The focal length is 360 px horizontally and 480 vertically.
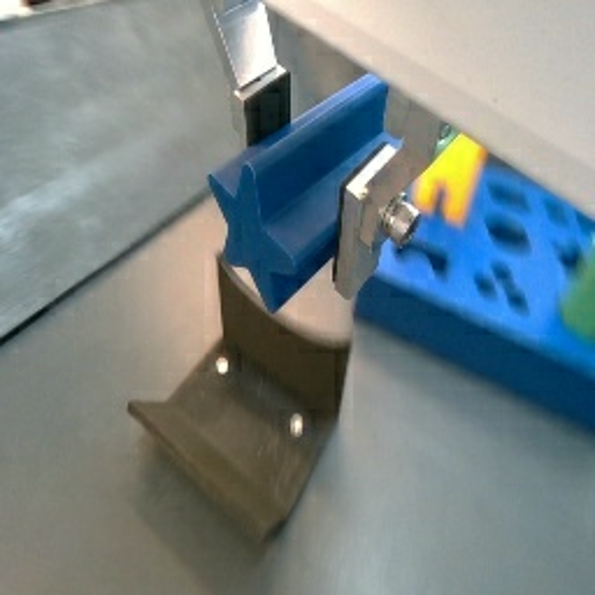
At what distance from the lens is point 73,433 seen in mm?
278

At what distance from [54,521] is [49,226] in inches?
8.51

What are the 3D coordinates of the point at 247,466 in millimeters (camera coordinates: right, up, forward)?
(-32, -92, 264)

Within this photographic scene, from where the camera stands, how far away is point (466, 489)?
0.269m

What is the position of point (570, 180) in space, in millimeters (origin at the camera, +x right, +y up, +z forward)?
(48, 15, 61)

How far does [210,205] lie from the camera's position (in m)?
0.467

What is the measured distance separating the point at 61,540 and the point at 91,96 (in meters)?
0.342

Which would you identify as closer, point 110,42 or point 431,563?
point 431,563

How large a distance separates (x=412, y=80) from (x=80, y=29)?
471mm

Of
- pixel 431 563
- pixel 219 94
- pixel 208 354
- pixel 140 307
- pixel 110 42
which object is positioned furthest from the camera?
pixel 219 94

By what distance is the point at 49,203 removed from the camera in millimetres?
359

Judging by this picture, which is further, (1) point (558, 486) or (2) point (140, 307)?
(2) point (140, 307)

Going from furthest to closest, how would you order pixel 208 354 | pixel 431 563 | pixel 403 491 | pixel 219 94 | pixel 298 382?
pixel 219 94 → pixel 208 354 → pixel 298 382 → pixel 403 491 → pixel 431 563

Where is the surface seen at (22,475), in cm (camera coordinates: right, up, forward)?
(-19.3, -9.6, 25.8)

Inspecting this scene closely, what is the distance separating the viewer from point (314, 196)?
0.144 m

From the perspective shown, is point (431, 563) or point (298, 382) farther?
point (298, 382)

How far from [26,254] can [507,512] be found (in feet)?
1.445

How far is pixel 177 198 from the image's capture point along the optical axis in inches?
17.62

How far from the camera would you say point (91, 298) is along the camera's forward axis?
362 millimetres

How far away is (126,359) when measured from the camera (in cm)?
32.1

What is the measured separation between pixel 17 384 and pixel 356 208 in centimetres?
32.1

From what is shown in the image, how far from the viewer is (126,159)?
415 mm

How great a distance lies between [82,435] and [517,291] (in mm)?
378
